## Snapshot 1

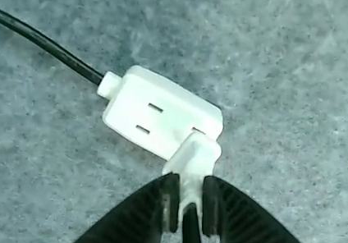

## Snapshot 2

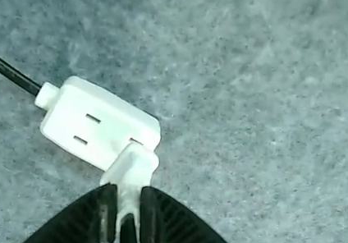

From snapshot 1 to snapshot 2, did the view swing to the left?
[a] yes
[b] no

b

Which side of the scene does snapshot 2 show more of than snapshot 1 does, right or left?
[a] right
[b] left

a

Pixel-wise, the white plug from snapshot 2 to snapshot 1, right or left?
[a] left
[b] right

b

